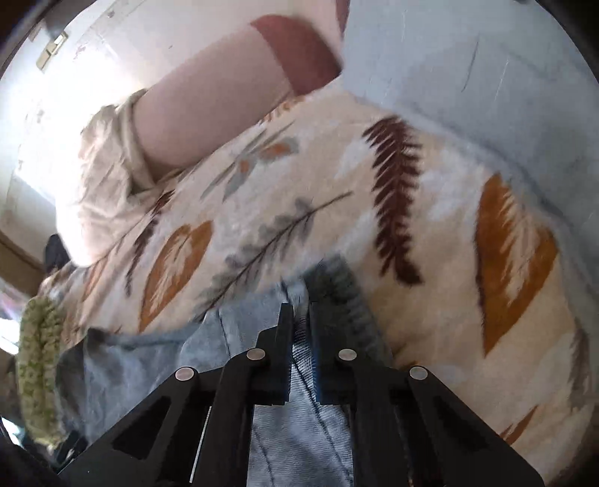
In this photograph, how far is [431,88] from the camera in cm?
16.9

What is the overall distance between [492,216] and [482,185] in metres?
0.035

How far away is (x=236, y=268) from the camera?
0.698 ft

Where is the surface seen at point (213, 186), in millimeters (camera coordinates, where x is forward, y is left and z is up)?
(313, 124, 94)

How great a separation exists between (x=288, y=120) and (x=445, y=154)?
24.5cm

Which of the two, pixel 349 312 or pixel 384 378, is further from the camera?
pixel 349 312

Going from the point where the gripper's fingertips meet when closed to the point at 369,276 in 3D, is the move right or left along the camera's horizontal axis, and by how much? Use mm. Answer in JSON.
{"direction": "right", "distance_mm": 50}

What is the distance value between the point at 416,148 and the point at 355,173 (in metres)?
0.074

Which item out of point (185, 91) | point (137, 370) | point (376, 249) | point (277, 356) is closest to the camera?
point (277, 356)

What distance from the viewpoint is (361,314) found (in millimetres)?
142

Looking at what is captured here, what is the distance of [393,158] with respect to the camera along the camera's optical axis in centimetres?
20.5

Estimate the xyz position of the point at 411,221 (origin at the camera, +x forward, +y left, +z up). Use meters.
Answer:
(0.167, -0.091, 0.023)

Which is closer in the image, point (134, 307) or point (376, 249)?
point (376, 249)

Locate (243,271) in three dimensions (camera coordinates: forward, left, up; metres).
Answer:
(0.208, 0.051, -0.019)

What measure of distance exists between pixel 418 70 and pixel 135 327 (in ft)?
1.546

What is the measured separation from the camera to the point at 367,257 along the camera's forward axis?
16.9cm

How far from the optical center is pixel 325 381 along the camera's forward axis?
68mm

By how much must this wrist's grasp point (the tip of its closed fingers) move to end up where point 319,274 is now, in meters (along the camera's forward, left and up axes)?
(0.033, -0.014, 0.020)

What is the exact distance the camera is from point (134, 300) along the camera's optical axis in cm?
27.0

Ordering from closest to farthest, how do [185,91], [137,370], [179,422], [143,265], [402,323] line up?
1. [179,422]
2. [402,323]
3. [137,370]
4. [143,265]
5. [185,91]

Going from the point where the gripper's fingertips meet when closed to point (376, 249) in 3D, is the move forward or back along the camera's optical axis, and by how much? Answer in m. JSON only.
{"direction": "forward", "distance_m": 0.040}

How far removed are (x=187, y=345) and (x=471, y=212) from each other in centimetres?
26.9

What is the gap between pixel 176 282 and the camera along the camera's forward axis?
0.244m

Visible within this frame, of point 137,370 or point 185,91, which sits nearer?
point 137,370

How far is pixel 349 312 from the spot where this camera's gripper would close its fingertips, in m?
0.037

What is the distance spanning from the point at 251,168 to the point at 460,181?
0.250m

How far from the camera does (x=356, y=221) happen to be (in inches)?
7.40
